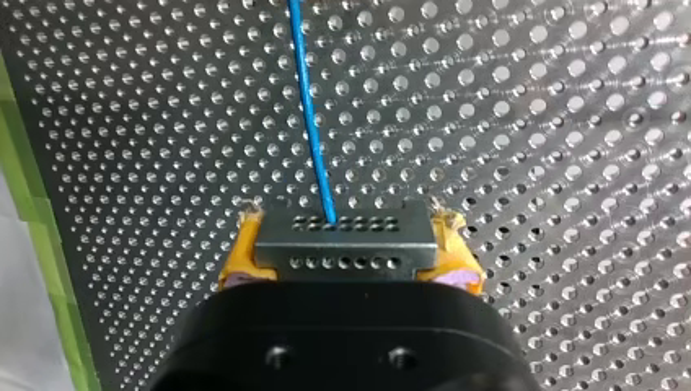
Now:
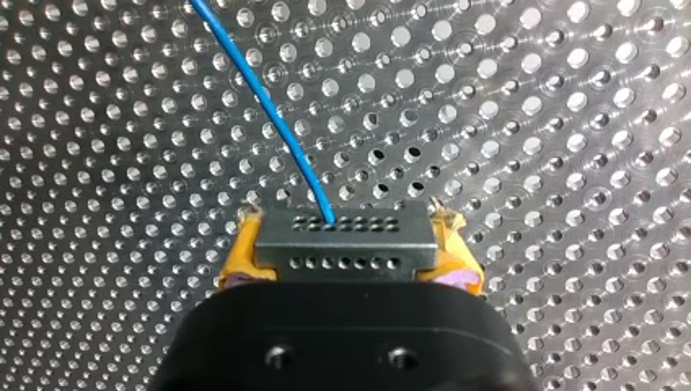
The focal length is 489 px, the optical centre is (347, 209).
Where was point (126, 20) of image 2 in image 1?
[334, 162]
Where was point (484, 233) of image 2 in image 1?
[628, 364]
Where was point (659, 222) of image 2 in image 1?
out of view
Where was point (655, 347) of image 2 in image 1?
out of view
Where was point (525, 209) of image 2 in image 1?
[667, 349]
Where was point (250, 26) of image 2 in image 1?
[440, 181]
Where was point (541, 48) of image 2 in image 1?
out of view
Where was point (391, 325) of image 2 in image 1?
on the gripper
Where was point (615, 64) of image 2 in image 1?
out of view
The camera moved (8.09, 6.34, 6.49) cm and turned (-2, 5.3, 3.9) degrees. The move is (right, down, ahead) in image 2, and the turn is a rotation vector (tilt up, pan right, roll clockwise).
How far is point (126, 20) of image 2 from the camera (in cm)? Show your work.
Match in image 1: (334, 162)
Lens distortion: small
Without the rotation = (334, 162) rotated by (2, -5.3, -3.9) degrees = (285, 147)
Disparity in x = 285 − 126 = 159 px
Pixels from centre = 285 − 347 = -62 px
Depth = (focal length × move right − pixels from centre × move ahead) / disparity = (489 × 8.09 − (-62) × 6.49) / 159 = (3956.01 − (-402.38)) / 159 = 4358.39 / 159 = 27.4 cm
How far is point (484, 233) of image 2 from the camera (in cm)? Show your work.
Match in image 1: (628, 364)
Lens distortion: small
Without the rotation = (628, 364) rotated by (2, -5.3, -3.9) degrees = (577, 322)
Disparity in x = 577 − 484 = 93 px
Pixels from centre = 577 − 347 = 230 px
Depth = (focal length × move right − pixels from centre × move ahead) / disparity = (489 × 8.09 − 230 × 6.49) / 93 = (3956.01 − 1492.7) / 93 = 2463.31 / 93 = 26.5 cm
